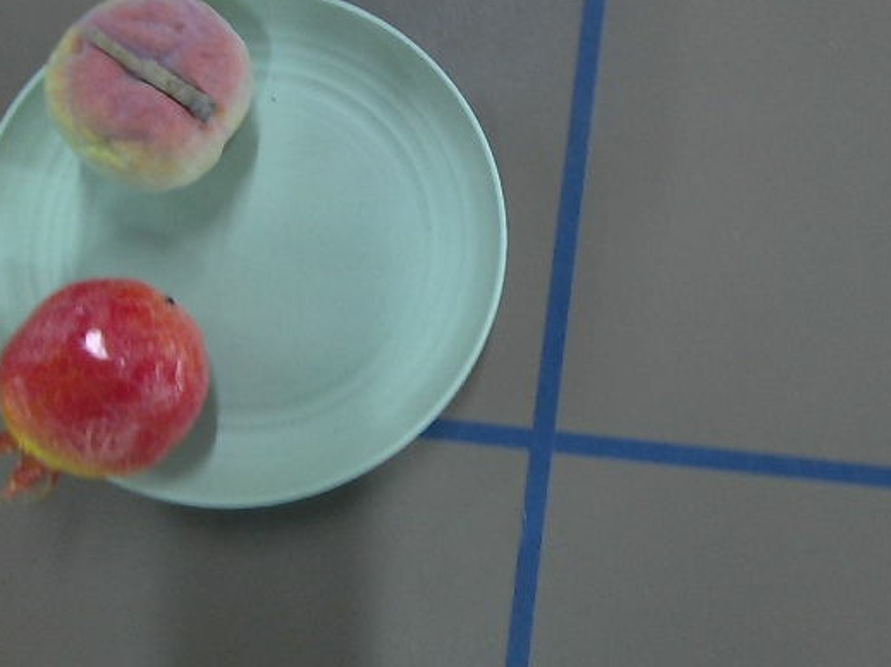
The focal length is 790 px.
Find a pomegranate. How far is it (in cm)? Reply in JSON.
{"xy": [104, 373], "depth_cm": 28.8}
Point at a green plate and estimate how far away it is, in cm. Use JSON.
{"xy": [336, 255], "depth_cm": 36.5}
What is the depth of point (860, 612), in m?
0.36
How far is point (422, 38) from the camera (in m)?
0.38
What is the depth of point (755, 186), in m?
0.37
